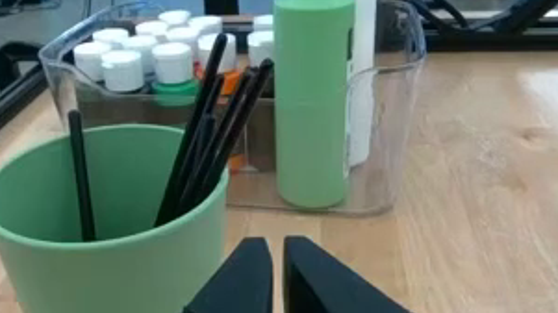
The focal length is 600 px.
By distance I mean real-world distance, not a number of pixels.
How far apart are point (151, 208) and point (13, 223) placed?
2.19 inches

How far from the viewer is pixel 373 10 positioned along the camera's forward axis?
38.5 centimetres

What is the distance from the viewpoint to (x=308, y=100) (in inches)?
14.45

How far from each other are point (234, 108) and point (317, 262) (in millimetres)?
119

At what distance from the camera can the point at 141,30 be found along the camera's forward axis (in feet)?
1.480

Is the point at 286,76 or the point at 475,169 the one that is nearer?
the point at 286,76

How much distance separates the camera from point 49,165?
23.1cm

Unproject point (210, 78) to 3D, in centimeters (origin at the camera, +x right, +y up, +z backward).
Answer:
(-2.6, 2.9, -22.5)

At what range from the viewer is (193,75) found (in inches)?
16.19

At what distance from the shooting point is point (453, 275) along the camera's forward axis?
350 millimetres

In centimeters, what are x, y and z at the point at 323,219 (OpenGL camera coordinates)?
(2.8, -4.2, -40.3)

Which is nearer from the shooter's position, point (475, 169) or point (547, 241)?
point (547, 241)

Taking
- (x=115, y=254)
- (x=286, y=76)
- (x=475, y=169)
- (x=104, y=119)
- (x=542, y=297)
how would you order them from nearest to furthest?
(x=115, y=254), (x=542, y=297), (x=286, y=76), (x=104, y=119), (x=475, y=169)

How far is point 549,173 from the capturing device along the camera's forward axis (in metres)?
0.453

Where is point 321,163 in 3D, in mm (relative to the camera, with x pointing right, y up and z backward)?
(26, -5, -387)

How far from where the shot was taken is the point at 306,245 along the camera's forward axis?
0.331ft

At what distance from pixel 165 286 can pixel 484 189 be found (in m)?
0.301

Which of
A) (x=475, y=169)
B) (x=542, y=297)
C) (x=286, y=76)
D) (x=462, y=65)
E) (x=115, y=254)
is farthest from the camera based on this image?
(x=462, y=65)

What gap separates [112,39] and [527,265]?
1.011 feet

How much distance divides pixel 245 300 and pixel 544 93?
0.569 meters

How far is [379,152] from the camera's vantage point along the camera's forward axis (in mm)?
393

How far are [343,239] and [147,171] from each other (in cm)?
17.4

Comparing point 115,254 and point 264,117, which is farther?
point 264,117
